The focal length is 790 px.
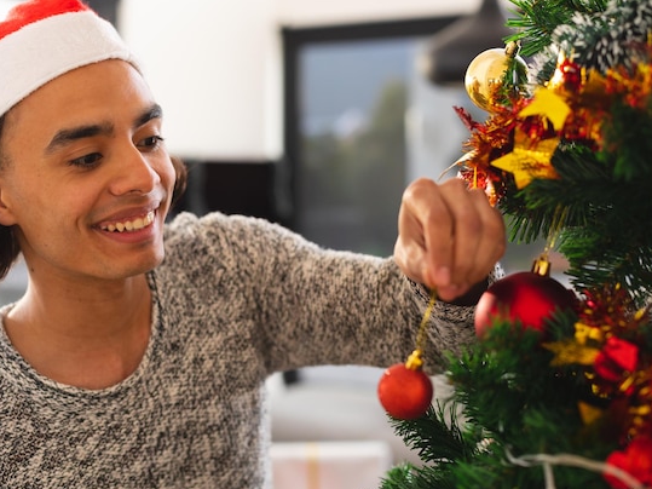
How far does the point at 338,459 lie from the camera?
1912 mm

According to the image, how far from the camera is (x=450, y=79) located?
1979 mm

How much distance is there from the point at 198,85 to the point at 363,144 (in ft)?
2.81

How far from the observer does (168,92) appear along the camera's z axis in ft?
9.05

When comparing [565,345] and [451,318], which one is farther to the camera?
[451,318]

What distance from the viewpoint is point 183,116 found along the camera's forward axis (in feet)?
9.29

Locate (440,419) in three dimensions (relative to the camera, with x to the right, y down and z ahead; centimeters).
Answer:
(10, 15, 66)

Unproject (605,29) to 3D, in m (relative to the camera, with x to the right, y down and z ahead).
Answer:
(0.18, -0.14, 0.51)

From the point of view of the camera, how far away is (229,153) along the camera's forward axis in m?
3.16

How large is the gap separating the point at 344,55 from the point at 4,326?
2668 millimetres

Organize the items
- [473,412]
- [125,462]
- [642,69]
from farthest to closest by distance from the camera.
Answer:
[125,462] > [473,412] > [642,69]

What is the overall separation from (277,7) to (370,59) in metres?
0.48

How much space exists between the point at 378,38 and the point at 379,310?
2.67 m

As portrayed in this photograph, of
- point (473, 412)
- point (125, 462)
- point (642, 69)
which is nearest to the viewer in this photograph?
point (642, 69)

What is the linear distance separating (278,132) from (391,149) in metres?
0.53

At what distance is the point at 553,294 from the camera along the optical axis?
52 centimetres

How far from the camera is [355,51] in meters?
3.49

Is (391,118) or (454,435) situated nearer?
(454,435)

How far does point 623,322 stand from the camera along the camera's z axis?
48cm

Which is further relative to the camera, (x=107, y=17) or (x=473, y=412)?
(x=107, y=17)

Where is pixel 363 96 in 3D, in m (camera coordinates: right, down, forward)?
(0.16, -0.65, 3.48)

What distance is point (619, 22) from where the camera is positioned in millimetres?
495

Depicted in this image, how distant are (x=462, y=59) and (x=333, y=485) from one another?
1071 mm
